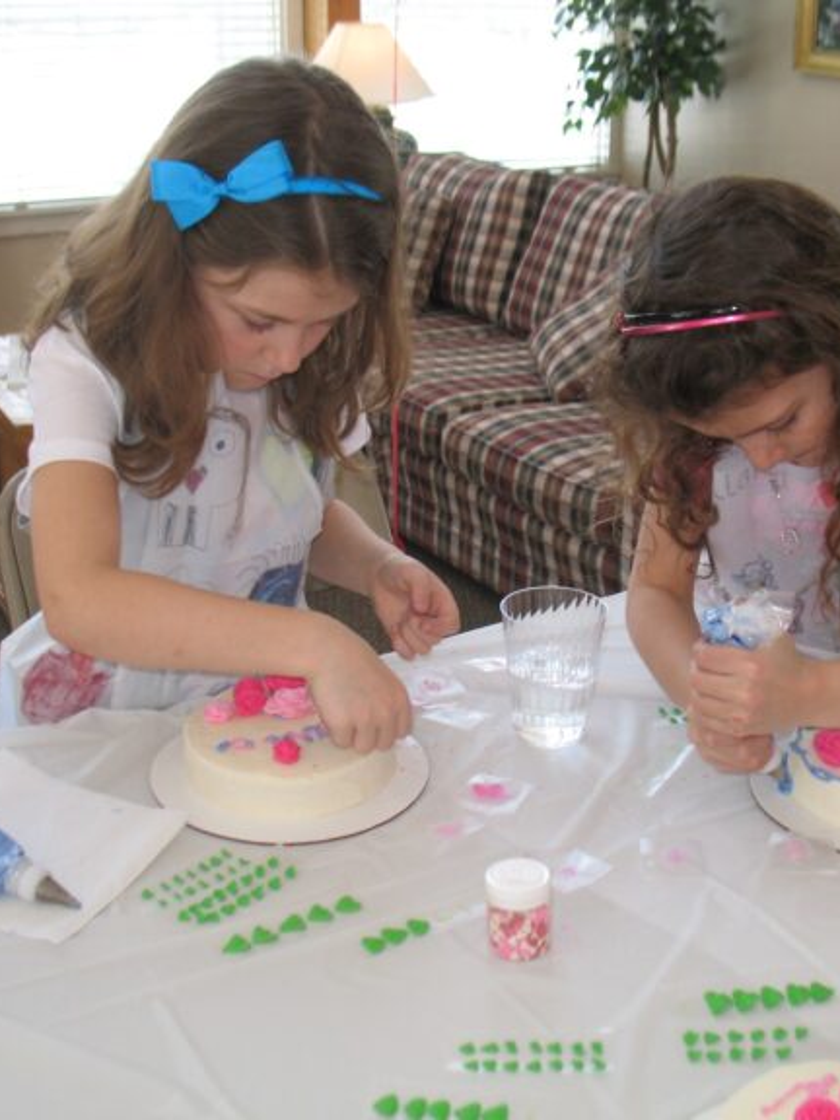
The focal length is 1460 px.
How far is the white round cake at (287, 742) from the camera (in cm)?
119.7
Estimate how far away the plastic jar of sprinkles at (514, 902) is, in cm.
101.4
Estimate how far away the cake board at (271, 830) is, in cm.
118.7
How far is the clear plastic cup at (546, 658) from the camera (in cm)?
133.5
